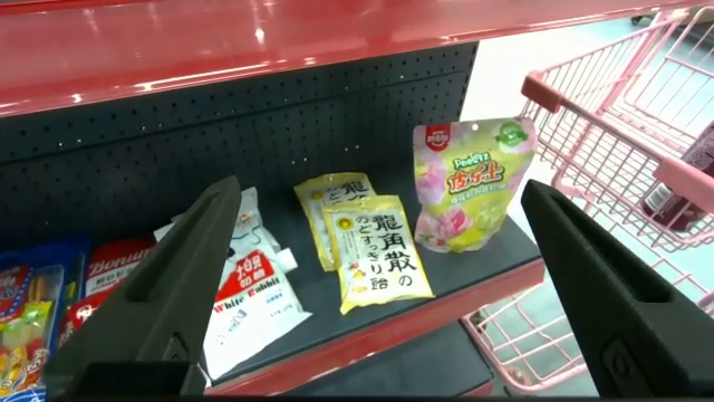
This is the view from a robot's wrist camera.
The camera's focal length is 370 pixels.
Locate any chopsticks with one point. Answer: Not visible.
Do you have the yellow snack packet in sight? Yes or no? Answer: Yes.
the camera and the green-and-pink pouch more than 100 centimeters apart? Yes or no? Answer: No.
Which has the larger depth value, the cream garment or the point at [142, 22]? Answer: Not visible.
